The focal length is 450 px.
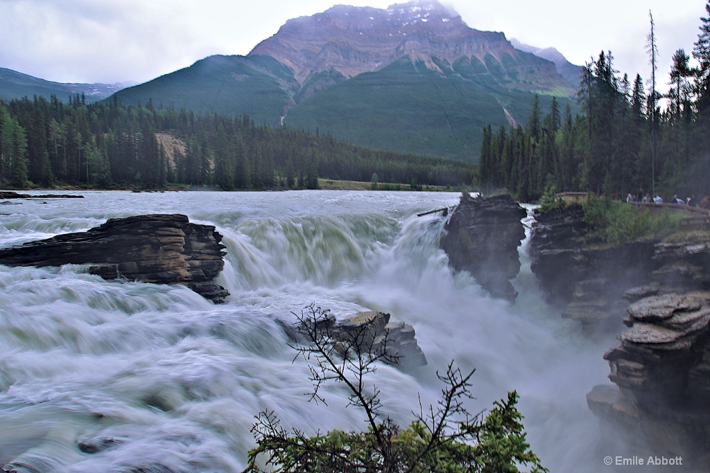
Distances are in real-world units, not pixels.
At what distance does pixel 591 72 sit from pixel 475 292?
3372 centimetres

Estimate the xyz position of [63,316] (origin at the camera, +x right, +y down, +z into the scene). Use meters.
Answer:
(-7.76, 2.14, 11.88)

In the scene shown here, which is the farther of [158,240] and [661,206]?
[661,206]

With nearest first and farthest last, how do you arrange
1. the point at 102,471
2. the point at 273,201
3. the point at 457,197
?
1. the point at 102,471
2. the point at 273,201
3. the point at 457,197

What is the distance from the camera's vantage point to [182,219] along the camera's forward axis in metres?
17.8

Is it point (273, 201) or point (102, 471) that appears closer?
point (102, 471)

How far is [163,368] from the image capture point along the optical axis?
402 inches

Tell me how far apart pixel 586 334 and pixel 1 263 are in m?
22.5

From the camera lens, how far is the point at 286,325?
44.9 feet

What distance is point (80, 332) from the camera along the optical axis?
11.4 metres

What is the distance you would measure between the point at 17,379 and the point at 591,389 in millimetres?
15442

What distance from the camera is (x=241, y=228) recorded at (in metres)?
25.9

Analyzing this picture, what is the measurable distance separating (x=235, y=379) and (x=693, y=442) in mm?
11438

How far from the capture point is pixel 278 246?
78.3 feet

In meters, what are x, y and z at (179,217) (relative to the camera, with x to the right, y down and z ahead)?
(-7.00, -0.77, 17.78)

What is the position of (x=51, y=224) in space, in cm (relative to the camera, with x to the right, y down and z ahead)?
(-1605, -66, 2362)

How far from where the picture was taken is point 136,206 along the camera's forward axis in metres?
39.8

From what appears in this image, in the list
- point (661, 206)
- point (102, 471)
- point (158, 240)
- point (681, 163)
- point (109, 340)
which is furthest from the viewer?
point (681, 163)

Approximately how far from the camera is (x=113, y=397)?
8695 mm

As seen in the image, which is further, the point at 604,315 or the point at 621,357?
the point at 604,315

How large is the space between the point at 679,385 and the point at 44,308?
17161 mm

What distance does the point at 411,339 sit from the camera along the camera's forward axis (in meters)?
13.7

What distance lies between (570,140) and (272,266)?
186ft
